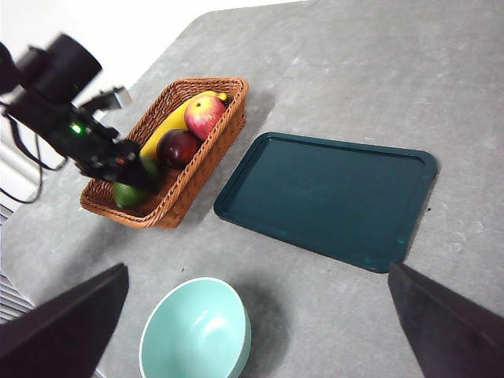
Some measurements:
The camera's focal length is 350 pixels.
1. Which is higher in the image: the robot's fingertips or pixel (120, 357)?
the robot's fingertips
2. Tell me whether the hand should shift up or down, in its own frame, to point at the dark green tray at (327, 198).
down
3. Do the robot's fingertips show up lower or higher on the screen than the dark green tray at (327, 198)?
lower
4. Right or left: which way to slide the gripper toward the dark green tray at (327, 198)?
right
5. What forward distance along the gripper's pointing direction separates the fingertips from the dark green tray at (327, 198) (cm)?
30.9 cm
